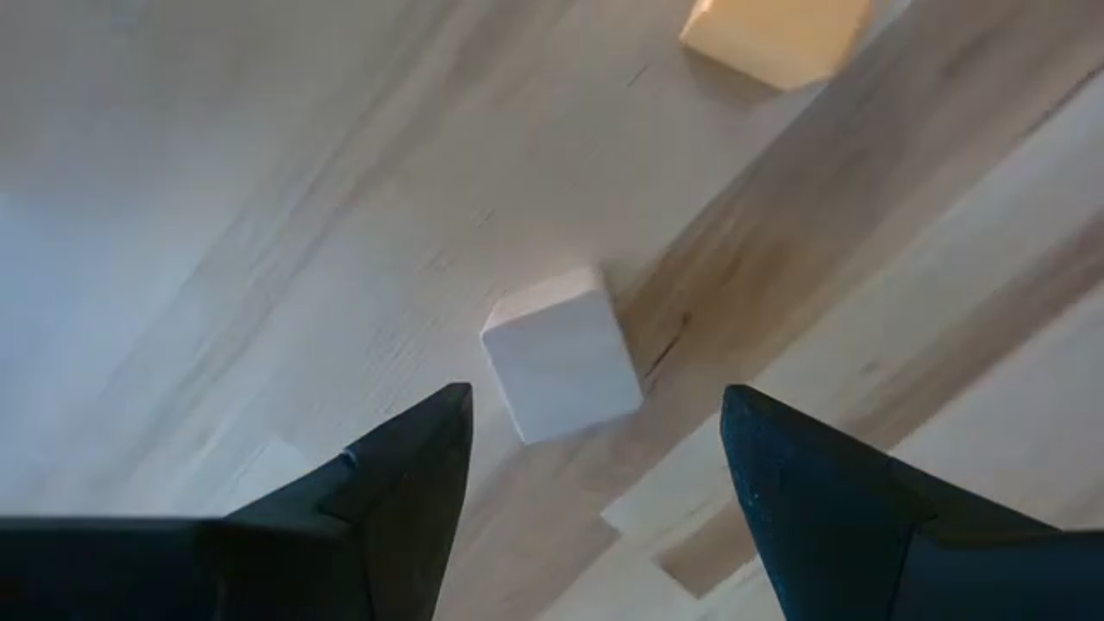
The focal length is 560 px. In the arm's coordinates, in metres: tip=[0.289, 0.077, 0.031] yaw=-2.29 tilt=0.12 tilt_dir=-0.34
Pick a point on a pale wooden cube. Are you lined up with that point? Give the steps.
Pale wooden cube: at (561, 359)
Going straight down, the gripper lands at: (605, 388)
Error right in the image: about -0.010 m
Error up in the image: about 0.006 m
Image right, in the arm's axes = (cos(yaw), sin(yaw)) = (cos(-2.29), sin(-2.29)) = (-0.659, -0.752)
Image up, in the arm's axes = (-sin(yaw), cos(yaw)) = (0.752, -0.659)
Move = error right * image right + error up * image up = -0.010 * (-0.659, -0.752) + 0.006 * (0.752, -0.659) = (0.011, 0.004) m
Target = tip + move = (0.289, 0.077) + (0.011, 0.004) = (0.300, 0.081) m
Length of the move = sqrt(0.011^2 + 0.004^2) = 0.012 m
Lined up (within 0.02 m)? 0.012 < 0.02, so yes
